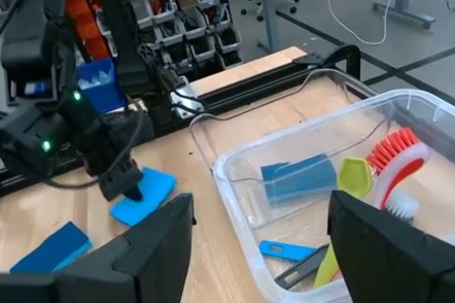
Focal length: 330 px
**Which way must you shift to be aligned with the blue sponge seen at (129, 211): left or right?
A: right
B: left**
B

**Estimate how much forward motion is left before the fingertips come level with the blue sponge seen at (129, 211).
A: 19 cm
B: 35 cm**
B

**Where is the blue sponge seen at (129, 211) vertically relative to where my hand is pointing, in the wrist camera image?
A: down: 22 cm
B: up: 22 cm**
A

